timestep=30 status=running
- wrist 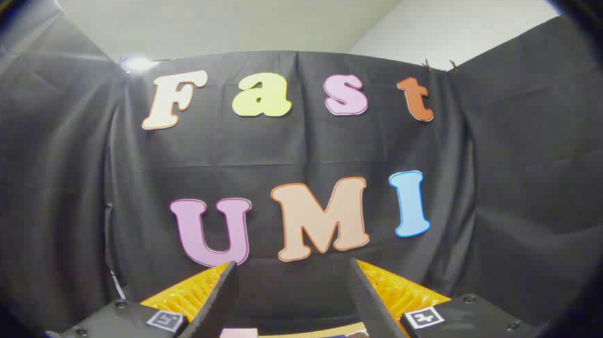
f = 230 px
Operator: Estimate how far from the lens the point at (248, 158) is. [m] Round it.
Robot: Approx. 0.86 m.
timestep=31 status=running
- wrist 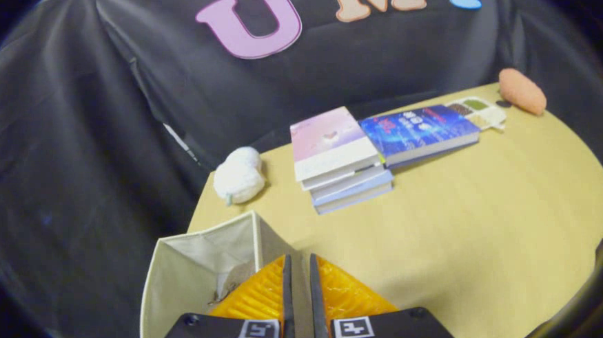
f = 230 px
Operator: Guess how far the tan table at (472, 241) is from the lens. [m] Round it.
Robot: Approx. 0.28 m.
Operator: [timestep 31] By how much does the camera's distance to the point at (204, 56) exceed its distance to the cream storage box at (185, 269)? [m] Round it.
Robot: Approx. 0.32 m.
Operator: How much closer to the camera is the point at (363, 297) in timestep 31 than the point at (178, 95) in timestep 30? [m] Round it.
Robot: 0.79 m.
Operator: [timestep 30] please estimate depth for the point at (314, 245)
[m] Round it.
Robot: Approx. 0.81 m.
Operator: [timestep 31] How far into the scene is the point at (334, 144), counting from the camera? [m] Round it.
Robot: Approx. 0.47 m.
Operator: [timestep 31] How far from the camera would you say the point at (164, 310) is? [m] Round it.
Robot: Approx. 0.22 m.
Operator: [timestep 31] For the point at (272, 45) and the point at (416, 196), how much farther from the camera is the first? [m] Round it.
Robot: Approx. 0.24 m.
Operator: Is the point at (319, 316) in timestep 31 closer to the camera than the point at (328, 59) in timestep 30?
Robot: Yes.
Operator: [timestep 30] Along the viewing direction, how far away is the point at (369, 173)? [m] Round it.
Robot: Approx. 0.92 m.
